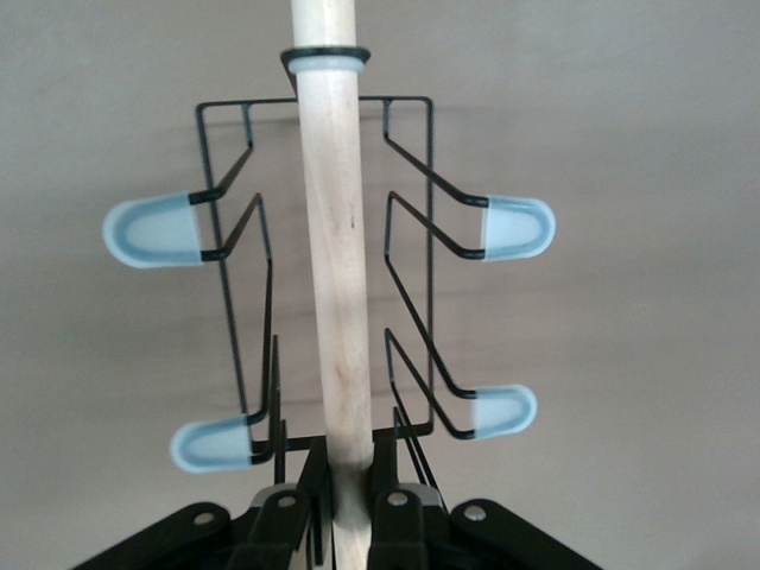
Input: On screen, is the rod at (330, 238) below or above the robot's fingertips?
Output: above
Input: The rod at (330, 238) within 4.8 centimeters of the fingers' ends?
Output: no
